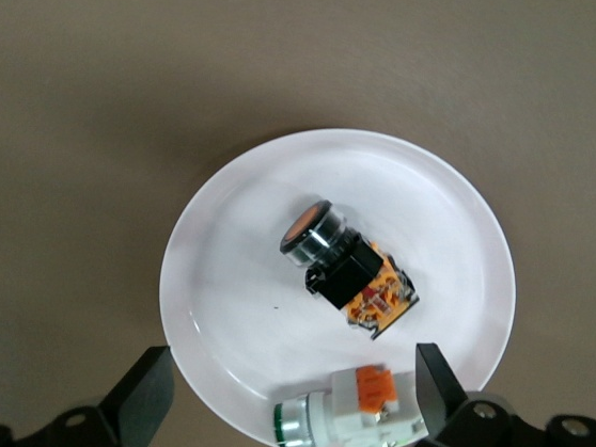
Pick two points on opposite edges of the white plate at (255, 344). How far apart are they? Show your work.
Actual size ~ 18.2 cm
Edges: (162, 323), (500, 230)
Apparent size = sqrt((500 - 162)**2 + (323 - 230)**2) = 351 px
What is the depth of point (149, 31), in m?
0.206
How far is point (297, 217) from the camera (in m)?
0.222
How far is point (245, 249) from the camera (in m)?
0.226
